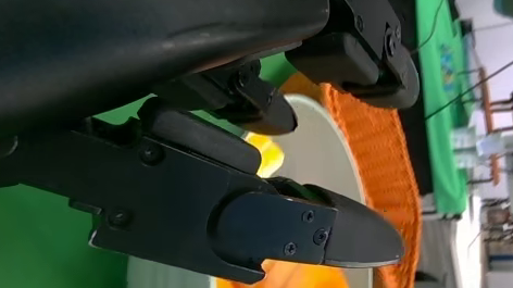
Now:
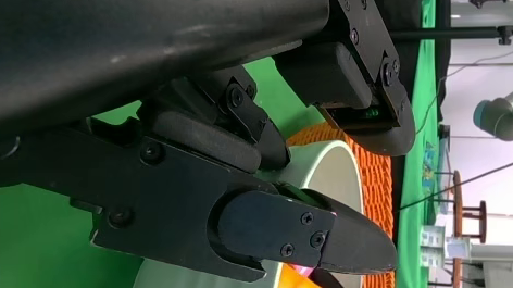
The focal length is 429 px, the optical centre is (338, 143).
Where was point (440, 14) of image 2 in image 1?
out of view
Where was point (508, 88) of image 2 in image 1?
out of view
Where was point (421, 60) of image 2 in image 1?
out of view
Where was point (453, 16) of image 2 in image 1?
out of view
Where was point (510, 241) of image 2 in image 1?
out of view
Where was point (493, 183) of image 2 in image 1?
out of view
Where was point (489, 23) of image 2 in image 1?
out of view
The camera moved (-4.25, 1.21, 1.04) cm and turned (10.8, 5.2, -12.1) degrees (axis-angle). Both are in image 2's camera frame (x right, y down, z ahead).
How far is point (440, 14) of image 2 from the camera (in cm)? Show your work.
Match in image 1: out of view, so can't triangulate
Depth by eye ≈ 120.8 cm
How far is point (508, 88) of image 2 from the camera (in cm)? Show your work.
Match in image 1: out of view, so can't triangulate
Depth by eye ≈ 206.0 cm
